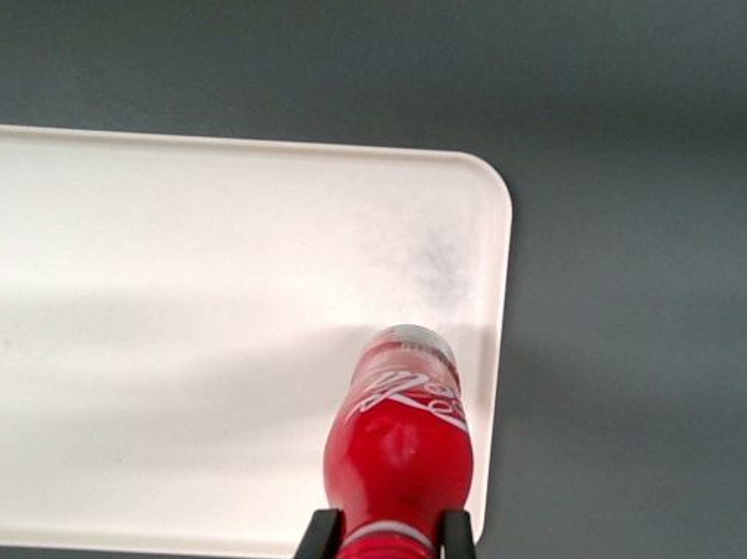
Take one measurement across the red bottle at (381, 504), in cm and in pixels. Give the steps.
Actual span ~ 3.8 cm
Opposite edges: (330, 504), (462, 505)
Span in pixels = sqrt((462 - 330)**2 + (505 - 504)**2) = 132 px
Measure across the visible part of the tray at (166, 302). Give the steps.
Actual span ~ 27.0 cm
Opposite edges: (207, 553), (228, 140)
Span in pixels = sqrt((228 - 207)**2 + (553 - 140)**2) = 414 px
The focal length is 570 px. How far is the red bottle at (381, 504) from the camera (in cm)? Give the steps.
Depth = focal length * actual span / span in pixels = 570 * 3.8 / 132 = 16.4 cm
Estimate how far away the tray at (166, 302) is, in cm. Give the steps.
Depth = focal length * actual span / span in pixels = 570 * 27.0 / 414 = 37.2 cm
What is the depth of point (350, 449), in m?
0.17
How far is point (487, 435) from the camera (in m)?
0.37
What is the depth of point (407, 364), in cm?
22.0
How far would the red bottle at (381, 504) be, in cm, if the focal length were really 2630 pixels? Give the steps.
Depth = focal length * actual span / span in pixels = 2630 * 3.8 / 132 = 75.7 cm
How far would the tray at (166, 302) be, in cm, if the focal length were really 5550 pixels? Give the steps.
Depth = focal length * actual span / span in pixels = 5550 * 27.0 / 414 = 362.0 cm
